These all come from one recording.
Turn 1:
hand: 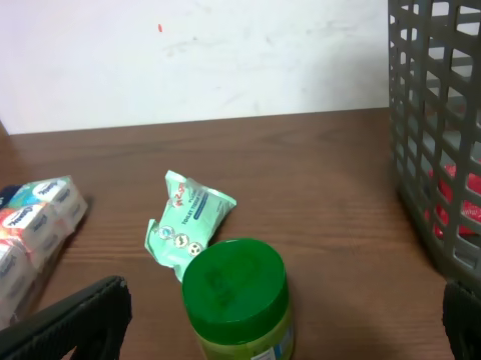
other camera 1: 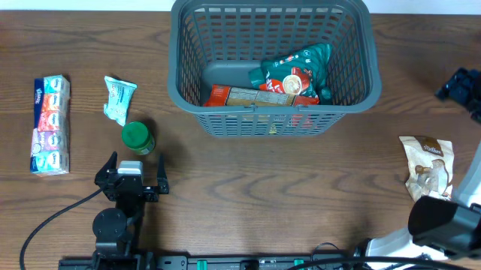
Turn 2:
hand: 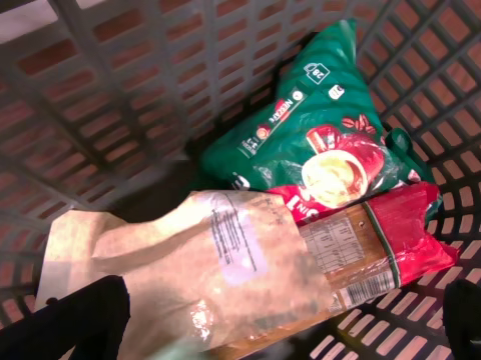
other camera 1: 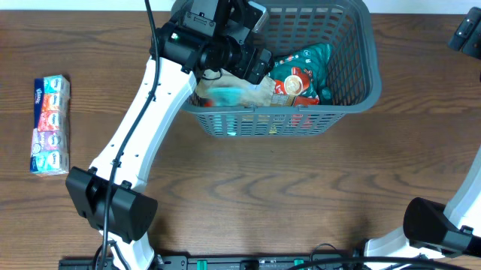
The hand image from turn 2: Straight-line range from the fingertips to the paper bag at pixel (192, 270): 15 centimeters.
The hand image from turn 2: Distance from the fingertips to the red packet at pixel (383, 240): 17 centimeters.
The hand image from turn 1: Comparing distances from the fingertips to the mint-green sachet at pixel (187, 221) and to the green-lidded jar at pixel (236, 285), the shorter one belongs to the green-lidded jar.
